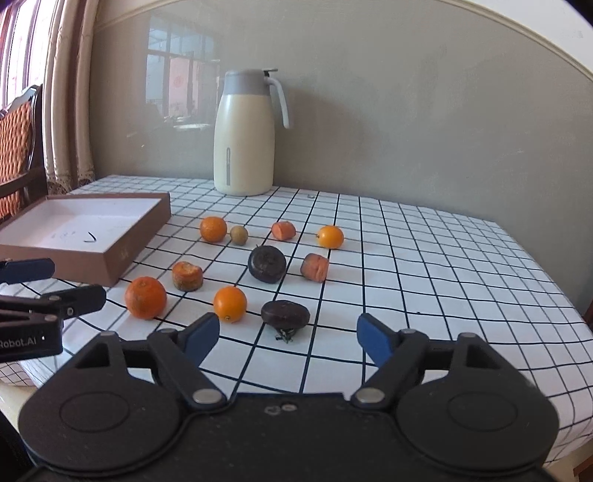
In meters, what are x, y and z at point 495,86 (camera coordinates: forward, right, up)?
(0.432, 0.493, 0.396)

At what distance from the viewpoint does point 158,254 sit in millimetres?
347

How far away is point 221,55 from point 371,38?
0.366 metres

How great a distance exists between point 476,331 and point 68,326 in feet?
1.414

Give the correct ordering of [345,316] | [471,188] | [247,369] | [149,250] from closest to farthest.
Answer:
[247,369] → [345,316] → [149,250] → [471,188]

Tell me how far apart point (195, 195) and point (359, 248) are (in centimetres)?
36.6

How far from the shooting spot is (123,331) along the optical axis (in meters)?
0.220

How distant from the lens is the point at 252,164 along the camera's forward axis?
21.15 inches

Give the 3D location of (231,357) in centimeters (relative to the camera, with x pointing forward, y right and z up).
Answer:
(21.2, -4.8, -8.7)

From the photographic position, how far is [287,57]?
526mm

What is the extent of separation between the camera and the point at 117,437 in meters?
0.037

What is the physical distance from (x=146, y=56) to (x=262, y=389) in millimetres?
864

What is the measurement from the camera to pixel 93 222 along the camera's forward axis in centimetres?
41.3

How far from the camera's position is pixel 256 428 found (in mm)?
47

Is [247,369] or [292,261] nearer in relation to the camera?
[247,369]

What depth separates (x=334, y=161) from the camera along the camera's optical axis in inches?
24.31

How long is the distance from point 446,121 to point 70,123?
1.072 meters

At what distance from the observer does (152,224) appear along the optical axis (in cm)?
37.7

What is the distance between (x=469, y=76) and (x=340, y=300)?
606 mm

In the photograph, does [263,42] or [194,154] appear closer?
[263,42]

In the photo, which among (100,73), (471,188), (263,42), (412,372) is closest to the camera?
(412,372)

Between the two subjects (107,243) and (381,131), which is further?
(381,131)

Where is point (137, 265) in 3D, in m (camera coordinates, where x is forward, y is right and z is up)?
(0.318, -0.196, -0.018)
